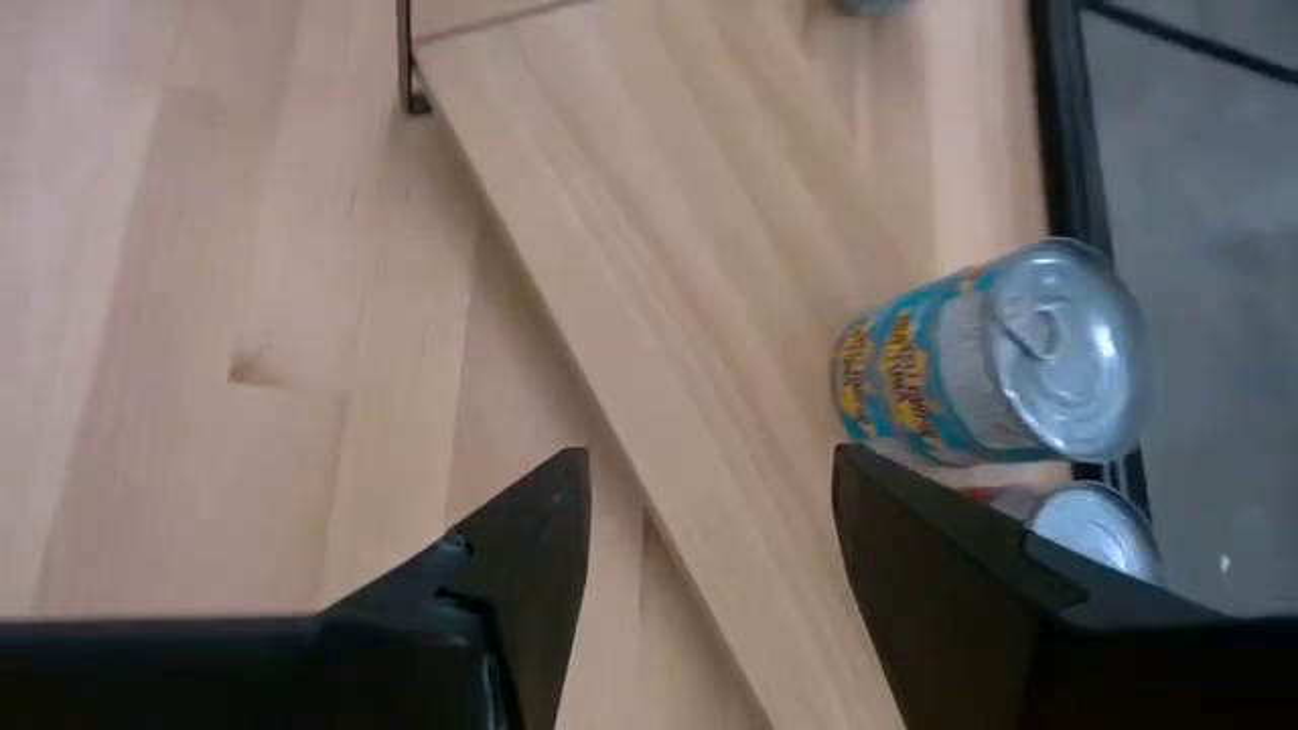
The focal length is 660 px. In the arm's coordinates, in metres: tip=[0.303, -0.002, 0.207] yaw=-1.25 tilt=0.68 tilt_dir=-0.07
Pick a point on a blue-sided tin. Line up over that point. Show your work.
Blue-sided tin: at (994, 368)
Going straight down, the gripper lands at: (531, 517)
Error right in the picture ≈ 0.144 m
Error up in the picture ≈ 0.050 m
Picture right, in the arm's axes = (cos(yaw), sin(yaw)) = (cos(-1.25), sin(-1.25)) = (0.315, -0.949)
Picture up, in the arm's axes = (-sin(yaw), cos(yaw)) = (0.949, 0.315)
Move = error right × picture right + error up × picture up = 0.144 × (0.315, -0.949) + 0.050 × (0.949, 0.315) = (0.093, -0.121) m
New position = tip + move = (0.303, -0.002) + (0.093, -0.121) = (0.396, -0.123) m
Length of the move = √(0.093² + (-0.121)²) = 0.153 m
Lined up before the move (within 0.02 m)? 0.153 ≥ 0.02, so no
